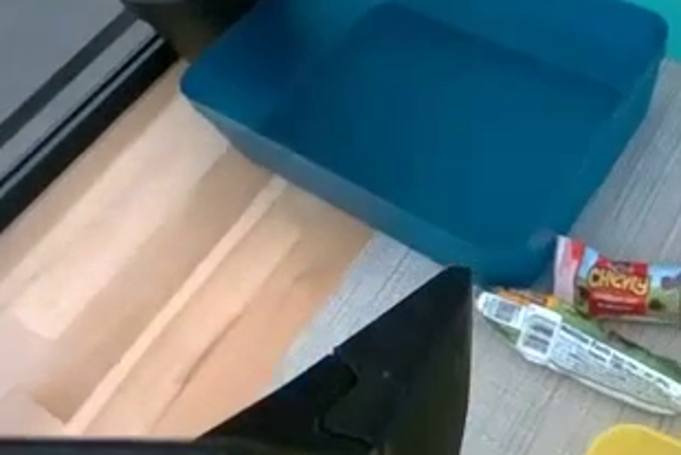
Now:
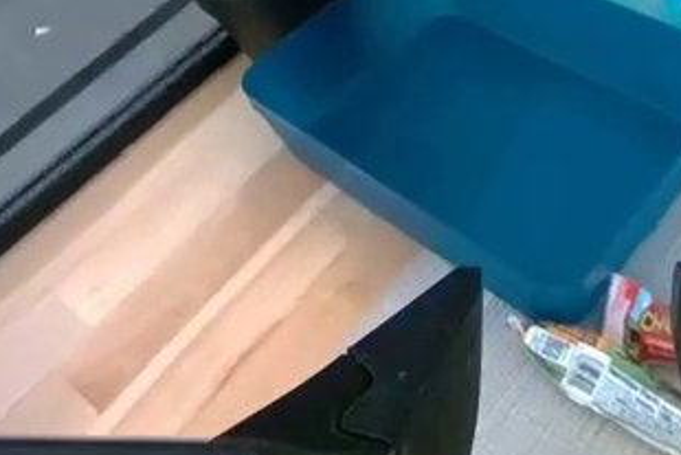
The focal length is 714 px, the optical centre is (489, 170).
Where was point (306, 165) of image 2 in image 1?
[254, 162]
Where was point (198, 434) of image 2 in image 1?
[171, 433]
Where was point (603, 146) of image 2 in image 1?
[543, 116]
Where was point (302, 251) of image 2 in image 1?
[256, 245]
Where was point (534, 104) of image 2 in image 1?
[474, 82]
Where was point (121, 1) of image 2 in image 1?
[64, 24]
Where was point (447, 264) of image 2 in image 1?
[400, 245]
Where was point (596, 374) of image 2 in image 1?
[549, 333]
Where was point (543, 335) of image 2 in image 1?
[495, 300]
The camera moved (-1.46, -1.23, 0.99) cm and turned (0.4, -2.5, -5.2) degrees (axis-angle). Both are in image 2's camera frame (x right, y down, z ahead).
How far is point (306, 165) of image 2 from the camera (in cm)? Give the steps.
Same point in image 1: (254, 162)
Lens distortion: small
With the camera's turn undone = (254, 162) rotated by (-0.4, 2.5, 5.2) degrees = (289, 147)
Disparity in y = 147 - 165 = -18 px
Pixels from centre = 147 - 170 = -23 px
Depth = (focal length × move down - pixels from centre × move ahead) / disparity = (714 × (-1.23) - (-23) × 0.99) / (-18) = (-878.22 - (-22.77)) / (-18) = -855.45 / (-18) = 47.5 cm
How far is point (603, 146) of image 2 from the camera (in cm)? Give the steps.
Same point in image 1: (543, 116)
Lens distortion: small
With the camera's turn undone = (543, 116) rotated by (-0.4, 2.5, 5.2) degrees = (579, 127)
Disparity in x = 579 - 603 = -24 px
Pixels from centre = 579 - 489 = 90 px
Depth = (focal length × move right - pixels from centre × move ahead) / disparity = (714 × (-1.46) - 90 × 0.99) / (-24) = (-1042.44 - 89.1) / (-24) = -1131.54 / (-24) = 47.1 cm
